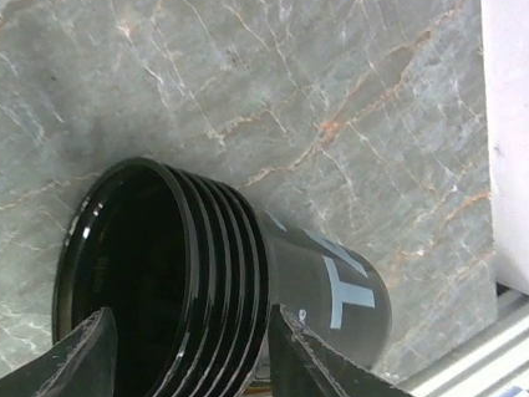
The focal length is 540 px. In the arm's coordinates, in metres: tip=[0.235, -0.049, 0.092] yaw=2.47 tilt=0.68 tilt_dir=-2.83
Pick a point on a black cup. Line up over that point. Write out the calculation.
Black cup: pixel (147, 275)
Spot straight below the gripper: (115, 246)
Gap right in the picture ~ 0.011 m
Gap up in the picture ~ -0.012 m
Picture right, in the arm's axes = (cos(yaw), sin(yaw)) = (cos(2.47), sin(2.47)) = (-0.783, 0.622)
Picture up, in the arm's axes = (-sin(yaw), cos(yaw)) = (-0.622, -0.783)
Move = gap right * picture right + gap up * picture up = 0.011 * (-0.783, 0.622) + (-0.012) * (-0.622, -0.783) = (-0.001, 0.016) m
New position = tip + move = (0.235, -0.049) + (-0.001, 0.016) = (0.234, -0.033) m
Distance to move = sqrt((-0.001)**2 + 0.016**2) = 0.016 m
Lined up before moving (within 0.02 m)? 0.016 < 0.02, so yes
